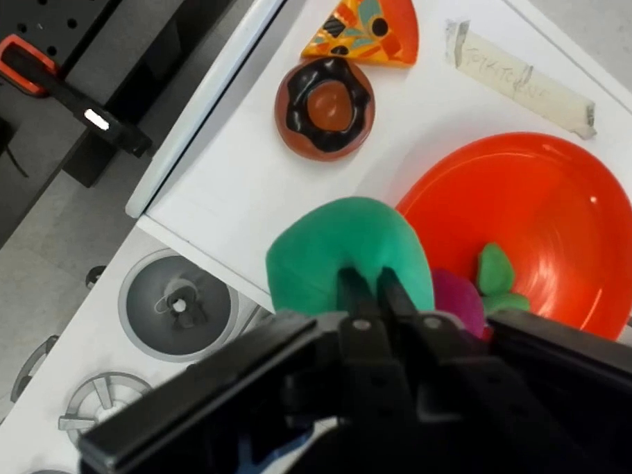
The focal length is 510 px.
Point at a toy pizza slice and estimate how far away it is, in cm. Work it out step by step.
Position in the image: (370, 35)
Opposite edges: (316, 34), (417, 34)
Span in the image = 417 - 316 = 101 px
Real span ≈ 6.1 cm
Distance from the camera = focal length * real span / span in the image = 510 * 6.1 / 101 = 30.8 cm
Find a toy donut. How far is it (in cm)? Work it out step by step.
Position in the image: (327, 109)
Opposite edges: (324, 57), (324, 161)
Span in the image = 161 - 57 = 104 px
Real span ≈ 5.8 cm
Distance from the camera = focal length * real span / span in the image = 510 * 5.8 / 104 = 28.4 cm
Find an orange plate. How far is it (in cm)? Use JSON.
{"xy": [568, 230], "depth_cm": 34.7}
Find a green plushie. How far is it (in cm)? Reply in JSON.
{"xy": [349, 237], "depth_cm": 17.4}
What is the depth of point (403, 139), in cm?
32.7
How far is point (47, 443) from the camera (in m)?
0.703
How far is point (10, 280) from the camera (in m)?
1.085
